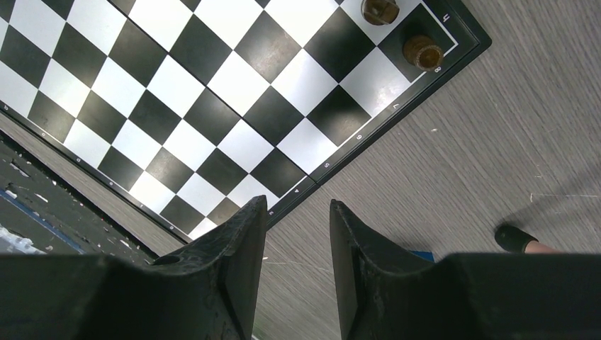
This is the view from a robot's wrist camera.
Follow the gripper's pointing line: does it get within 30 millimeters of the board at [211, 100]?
nope
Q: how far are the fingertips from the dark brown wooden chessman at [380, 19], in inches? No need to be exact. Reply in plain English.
Distance from the claw tips to the dark brown wooden chessman at [380, 19] is estimated at 4 inches.
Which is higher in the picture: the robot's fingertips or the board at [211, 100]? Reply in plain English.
The board at [211, 100] is higher in the picture.
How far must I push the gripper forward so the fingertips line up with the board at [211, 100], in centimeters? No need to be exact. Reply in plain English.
Measured along the approach axis, the fingertips are short of the board at [211, 100] by 9 centimeters.
